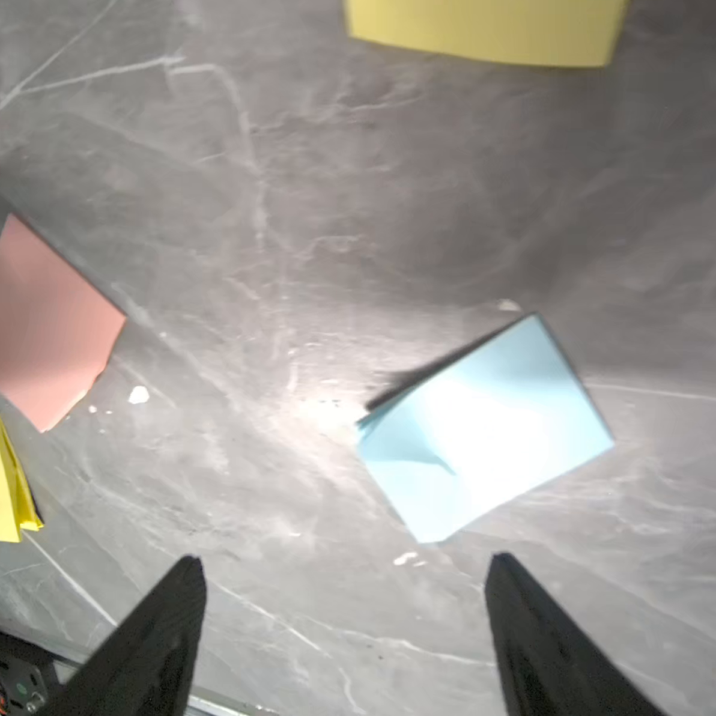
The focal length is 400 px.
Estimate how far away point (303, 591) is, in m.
0.20
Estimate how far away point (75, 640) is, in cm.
28.6
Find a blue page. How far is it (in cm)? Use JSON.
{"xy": [500, 421], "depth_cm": 14.5}
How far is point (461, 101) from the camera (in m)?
0.12
